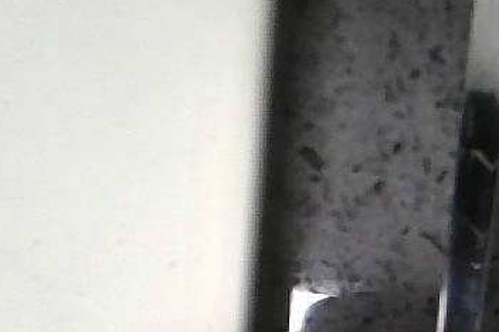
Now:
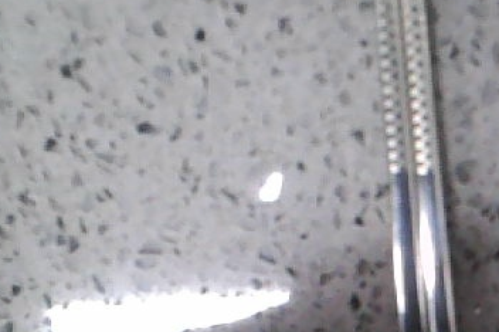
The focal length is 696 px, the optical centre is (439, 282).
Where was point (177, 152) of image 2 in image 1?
out of view
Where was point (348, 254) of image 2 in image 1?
out of view
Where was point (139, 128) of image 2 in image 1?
out of view
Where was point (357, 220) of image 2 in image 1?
out of view
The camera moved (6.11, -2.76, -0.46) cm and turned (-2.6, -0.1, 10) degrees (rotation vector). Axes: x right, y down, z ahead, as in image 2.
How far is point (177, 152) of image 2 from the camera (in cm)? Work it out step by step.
In image 1: out of view, so can't triangulate
Depth by eye: about 11.4 cm
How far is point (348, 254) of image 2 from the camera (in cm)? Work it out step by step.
In image 1: out of view, so can't triangulate
Depth by eye: about 11.8 cm
